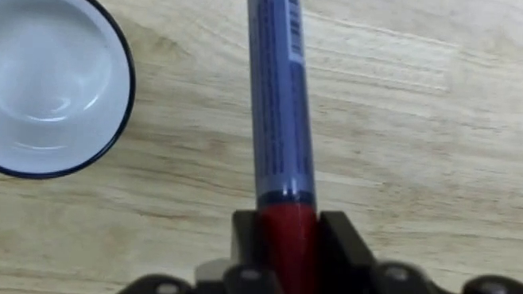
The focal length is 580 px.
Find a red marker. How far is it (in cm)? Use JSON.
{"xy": [280, 85], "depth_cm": 18.1}
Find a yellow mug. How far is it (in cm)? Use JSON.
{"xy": [39, 81], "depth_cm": 35.0}
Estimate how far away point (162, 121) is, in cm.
37.9
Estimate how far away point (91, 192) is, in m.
0.387
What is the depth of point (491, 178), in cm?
42.9
